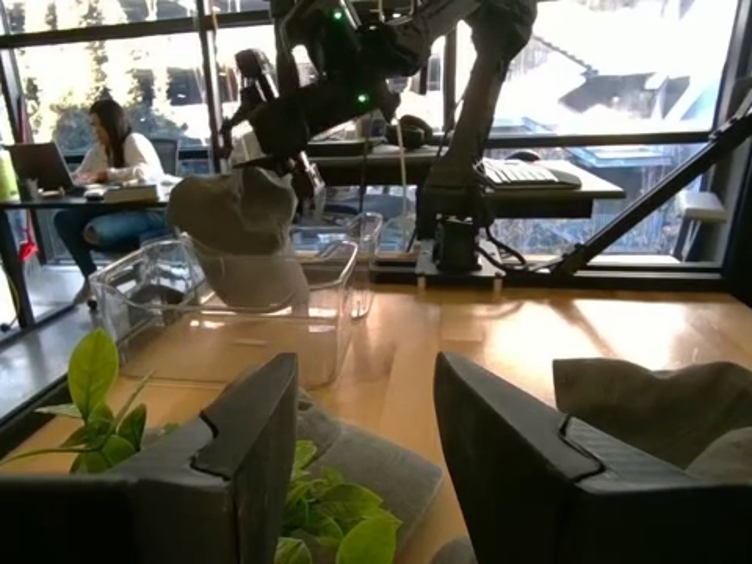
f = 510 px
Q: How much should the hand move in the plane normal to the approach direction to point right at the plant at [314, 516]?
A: You'd move 1.5 cm left and 11.5 cm down.
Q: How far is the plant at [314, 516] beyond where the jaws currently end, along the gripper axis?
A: Approximately 7.8 cm.
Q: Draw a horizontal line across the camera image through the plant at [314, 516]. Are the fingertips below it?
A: No.
